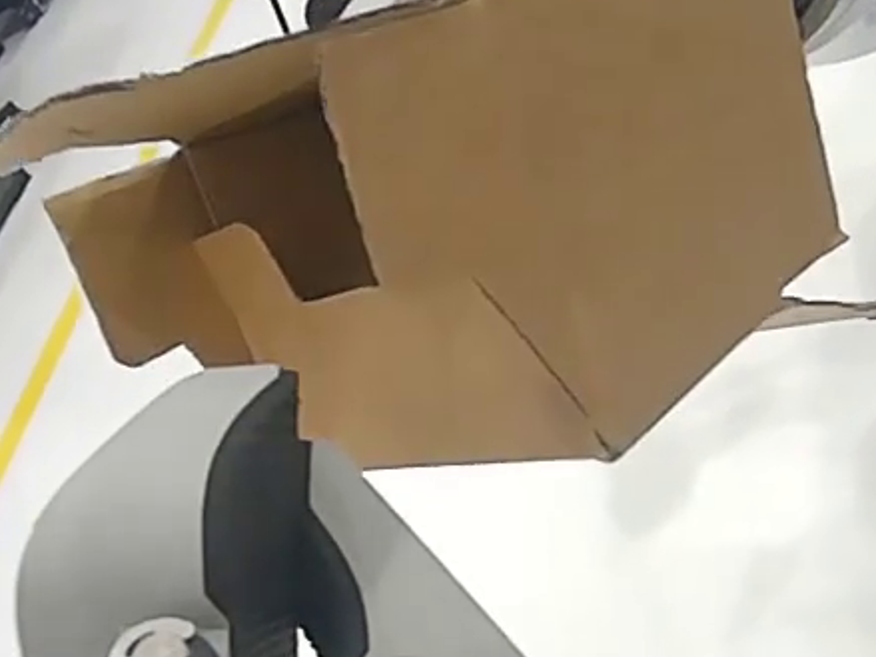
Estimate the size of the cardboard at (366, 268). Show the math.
Physical span: about 15.4 cm
Opposite edges: (106, 338), (821, 146)
Span in pixels = sqrt((821 - 106)^2 + (338 - 146)^2) = 740 px
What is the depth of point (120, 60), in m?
3.092
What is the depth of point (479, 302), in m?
0.158
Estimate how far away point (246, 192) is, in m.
0.198
